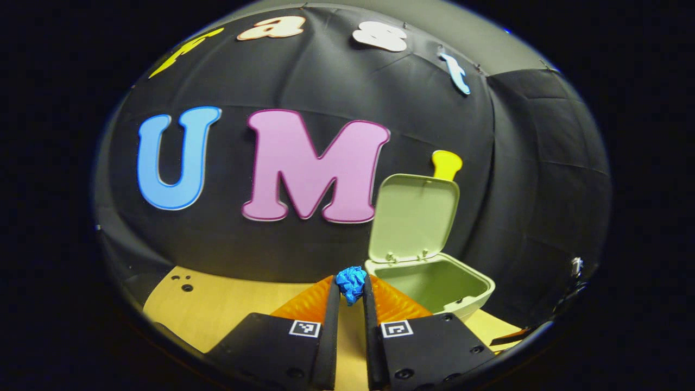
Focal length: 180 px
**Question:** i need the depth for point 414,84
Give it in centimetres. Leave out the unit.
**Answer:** 39.5

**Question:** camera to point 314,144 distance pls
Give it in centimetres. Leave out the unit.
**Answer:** 39.5

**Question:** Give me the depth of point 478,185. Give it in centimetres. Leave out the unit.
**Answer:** 57.7

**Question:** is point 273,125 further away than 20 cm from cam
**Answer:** yes

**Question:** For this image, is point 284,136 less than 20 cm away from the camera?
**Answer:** no

